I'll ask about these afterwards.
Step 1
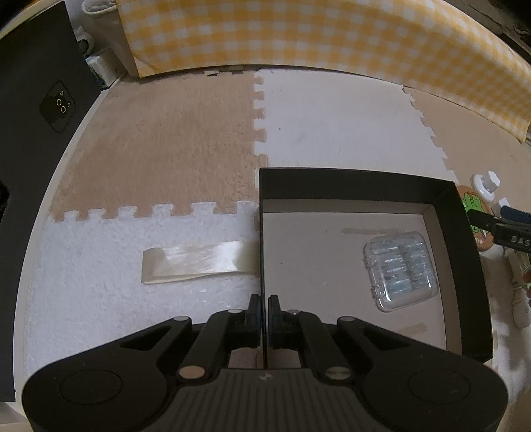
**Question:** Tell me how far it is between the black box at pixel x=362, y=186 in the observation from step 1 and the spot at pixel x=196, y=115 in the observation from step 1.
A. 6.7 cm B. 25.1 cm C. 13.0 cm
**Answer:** B

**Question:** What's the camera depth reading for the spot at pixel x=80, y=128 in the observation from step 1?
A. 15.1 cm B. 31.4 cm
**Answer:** B

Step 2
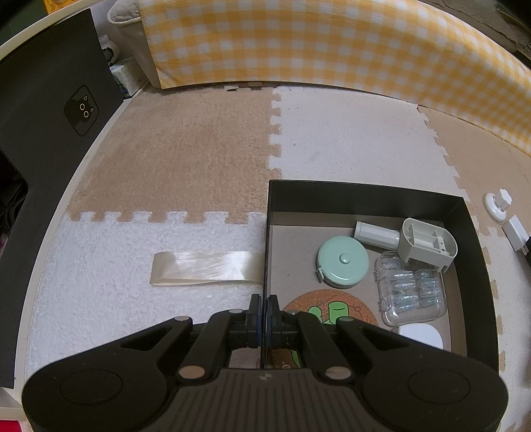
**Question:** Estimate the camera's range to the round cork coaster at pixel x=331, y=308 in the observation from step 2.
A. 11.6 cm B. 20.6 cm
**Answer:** B

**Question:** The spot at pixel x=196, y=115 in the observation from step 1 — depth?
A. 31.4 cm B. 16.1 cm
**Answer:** A

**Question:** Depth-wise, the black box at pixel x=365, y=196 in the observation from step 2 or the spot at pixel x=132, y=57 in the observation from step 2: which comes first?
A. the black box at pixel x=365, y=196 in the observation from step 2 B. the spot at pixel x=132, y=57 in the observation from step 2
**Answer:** A

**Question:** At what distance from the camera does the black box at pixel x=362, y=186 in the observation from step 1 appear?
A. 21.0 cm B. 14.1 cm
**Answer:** A

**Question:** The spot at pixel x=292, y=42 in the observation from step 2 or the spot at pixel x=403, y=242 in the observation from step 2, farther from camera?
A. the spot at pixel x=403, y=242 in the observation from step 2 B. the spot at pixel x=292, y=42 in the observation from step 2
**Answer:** B

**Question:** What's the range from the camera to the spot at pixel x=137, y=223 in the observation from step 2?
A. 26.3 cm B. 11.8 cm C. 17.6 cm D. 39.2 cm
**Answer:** A

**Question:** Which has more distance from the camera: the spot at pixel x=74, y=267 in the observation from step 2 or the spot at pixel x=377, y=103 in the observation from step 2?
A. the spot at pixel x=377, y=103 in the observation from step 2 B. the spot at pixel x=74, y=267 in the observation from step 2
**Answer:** A

